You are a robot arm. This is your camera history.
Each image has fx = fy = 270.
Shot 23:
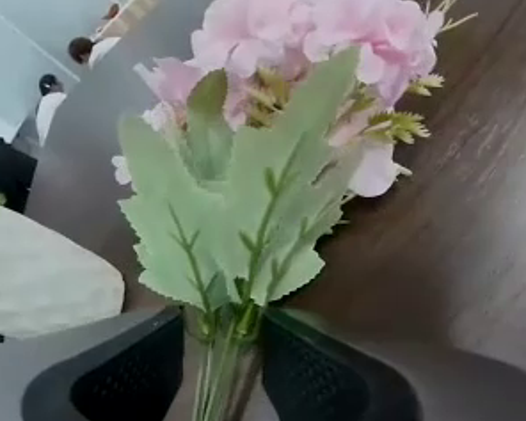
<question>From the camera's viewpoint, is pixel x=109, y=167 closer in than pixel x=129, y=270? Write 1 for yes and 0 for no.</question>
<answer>0</answer>
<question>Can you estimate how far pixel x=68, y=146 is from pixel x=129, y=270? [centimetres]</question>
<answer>40.9 cm</answer>
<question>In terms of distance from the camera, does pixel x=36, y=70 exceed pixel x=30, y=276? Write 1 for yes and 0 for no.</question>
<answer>1</answer>
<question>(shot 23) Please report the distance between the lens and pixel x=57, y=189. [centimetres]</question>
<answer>35.8 cm</answer>
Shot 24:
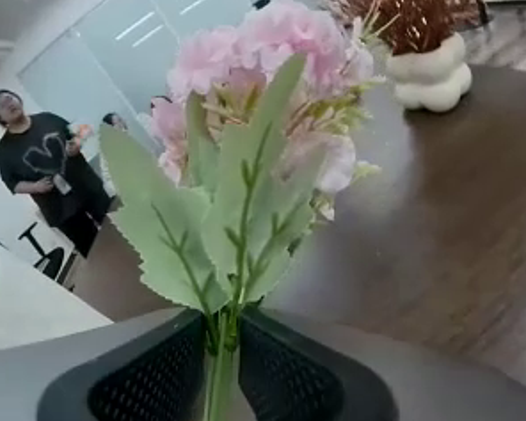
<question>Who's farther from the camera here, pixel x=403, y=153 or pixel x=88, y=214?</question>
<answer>pixel x=88, y=214</answer>
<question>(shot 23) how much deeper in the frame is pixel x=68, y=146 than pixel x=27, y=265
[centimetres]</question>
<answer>31.5 cm</answer>
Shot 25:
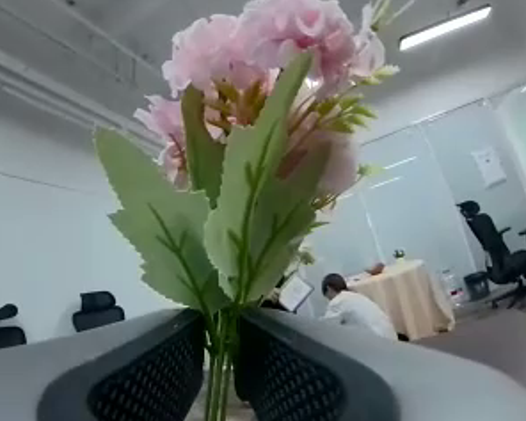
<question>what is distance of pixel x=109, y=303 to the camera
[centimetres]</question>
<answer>205.9 cm</answer>
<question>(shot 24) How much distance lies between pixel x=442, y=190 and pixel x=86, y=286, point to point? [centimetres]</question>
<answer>54.2 cm</answer>
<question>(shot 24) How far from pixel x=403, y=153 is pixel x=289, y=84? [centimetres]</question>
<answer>26.0 cm</answer>
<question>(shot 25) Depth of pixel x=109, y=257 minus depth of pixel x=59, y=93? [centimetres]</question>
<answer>73.1 cm</answer>
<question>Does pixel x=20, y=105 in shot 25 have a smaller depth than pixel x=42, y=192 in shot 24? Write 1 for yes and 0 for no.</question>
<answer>0</answer>
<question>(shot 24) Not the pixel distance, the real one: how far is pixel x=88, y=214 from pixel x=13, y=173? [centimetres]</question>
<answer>57.3 cm</answer>
